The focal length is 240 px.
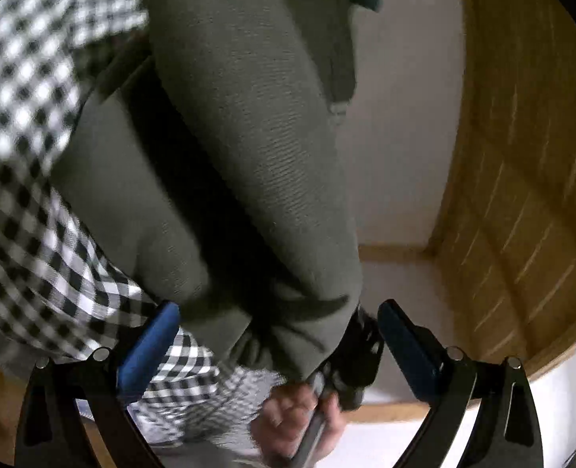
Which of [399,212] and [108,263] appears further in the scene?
[399,212]

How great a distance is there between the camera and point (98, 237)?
0.108m

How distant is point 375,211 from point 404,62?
984mm

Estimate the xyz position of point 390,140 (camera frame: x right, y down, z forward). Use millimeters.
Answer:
(590, -534, 1233)

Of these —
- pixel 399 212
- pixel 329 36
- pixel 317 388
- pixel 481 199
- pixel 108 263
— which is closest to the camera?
pixel 108 263

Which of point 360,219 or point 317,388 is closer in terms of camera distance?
point 317,388

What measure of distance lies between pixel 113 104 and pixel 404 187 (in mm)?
1586

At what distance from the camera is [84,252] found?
0.328 feet

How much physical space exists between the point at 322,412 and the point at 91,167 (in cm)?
28.9

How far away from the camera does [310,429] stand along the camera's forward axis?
0.632 feet

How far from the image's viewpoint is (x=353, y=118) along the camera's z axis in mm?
1187

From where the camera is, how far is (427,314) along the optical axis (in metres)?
1.319

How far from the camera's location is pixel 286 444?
18.7 cm

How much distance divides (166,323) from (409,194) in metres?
1.623

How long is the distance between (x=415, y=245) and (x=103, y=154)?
76.85 inches

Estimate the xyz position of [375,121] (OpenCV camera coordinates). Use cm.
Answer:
(48.1, -61.9, 117.6)

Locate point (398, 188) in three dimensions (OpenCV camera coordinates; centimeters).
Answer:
(70.8, -28.9, 142.9)

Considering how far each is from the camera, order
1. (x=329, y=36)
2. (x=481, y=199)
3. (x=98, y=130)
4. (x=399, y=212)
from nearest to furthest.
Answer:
(x=98, y=130) → (x=329, y=36) → (x=481, y=199) → (x=399, y=212)

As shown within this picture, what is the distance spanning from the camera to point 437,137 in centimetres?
115.2

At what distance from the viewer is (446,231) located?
1.489 metres

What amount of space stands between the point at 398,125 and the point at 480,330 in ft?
4.047

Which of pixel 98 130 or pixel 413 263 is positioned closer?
pixel 98 130

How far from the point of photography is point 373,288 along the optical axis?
152.1 cm
